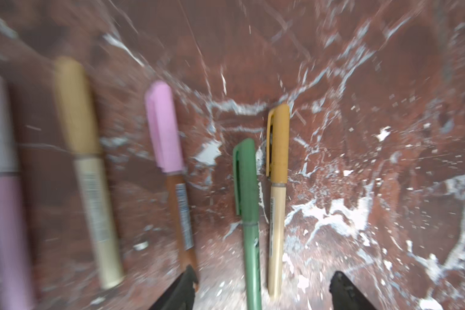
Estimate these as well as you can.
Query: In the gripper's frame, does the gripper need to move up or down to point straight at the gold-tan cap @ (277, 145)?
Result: up
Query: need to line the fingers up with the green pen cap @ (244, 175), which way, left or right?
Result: left
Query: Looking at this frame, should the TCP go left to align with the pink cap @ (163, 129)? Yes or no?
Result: yes
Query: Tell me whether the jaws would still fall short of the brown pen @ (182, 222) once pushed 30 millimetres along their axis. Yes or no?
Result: yes
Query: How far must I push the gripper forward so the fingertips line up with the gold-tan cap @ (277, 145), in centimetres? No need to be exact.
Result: about 9 centimetres
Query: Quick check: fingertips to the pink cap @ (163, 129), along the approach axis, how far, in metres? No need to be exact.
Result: about 0.08 metres
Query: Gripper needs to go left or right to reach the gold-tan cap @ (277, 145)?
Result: right
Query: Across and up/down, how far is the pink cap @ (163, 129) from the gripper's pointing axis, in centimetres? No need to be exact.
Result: left by 7 centimetres and up by 5 centimetres
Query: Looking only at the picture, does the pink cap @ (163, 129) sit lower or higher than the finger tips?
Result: higher
